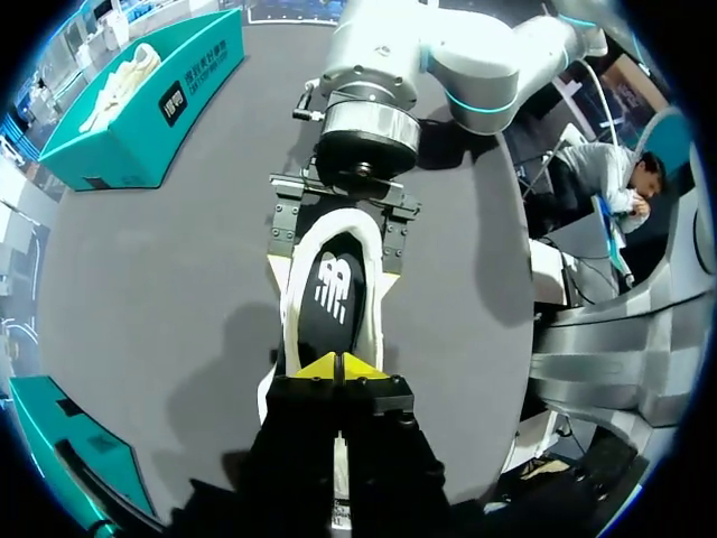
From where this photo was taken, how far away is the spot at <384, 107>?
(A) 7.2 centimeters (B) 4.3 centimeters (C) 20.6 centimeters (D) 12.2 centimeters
D
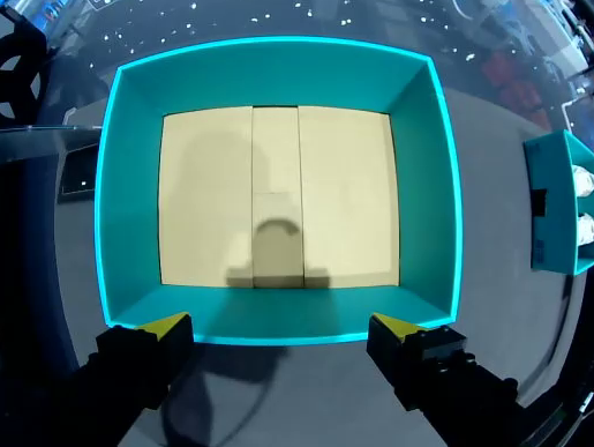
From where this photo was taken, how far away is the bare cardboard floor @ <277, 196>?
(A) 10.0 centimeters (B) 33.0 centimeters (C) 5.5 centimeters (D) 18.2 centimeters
B
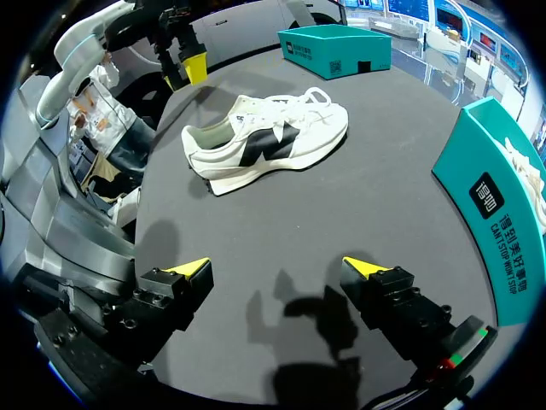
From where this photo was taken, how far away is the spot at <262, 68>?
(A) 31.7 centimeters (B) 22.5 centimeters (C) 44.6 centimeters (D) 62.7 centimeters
D
